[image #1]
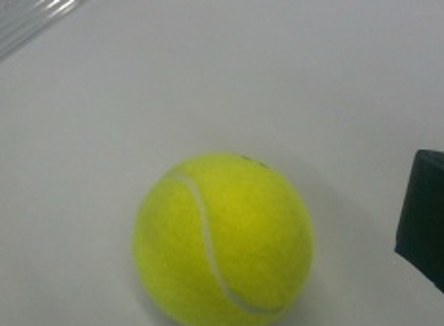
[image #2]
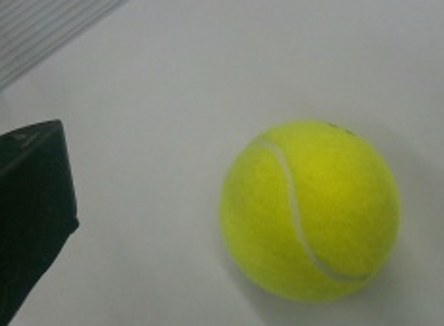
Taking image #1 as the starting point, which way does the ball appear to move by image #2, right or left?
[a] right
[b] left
[a]

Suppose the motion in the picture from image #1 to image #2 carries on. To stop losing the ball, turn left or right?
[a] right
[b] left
[a]

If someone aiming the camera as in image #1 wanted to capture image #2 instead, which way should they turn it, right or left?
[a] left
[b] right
[a]

